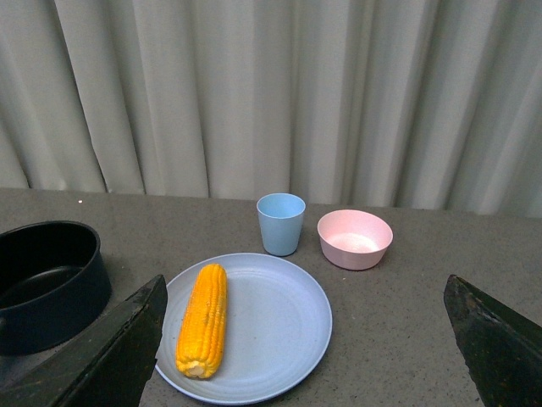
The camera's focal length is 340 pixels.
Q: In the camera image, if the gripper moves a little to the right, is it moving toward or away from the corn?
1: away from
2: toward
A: 1: away from
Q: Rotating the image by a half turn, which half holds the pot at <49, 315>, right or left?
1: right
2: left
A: 1: right
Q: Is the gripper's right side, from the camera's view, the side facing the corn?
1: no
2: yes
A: 1: no
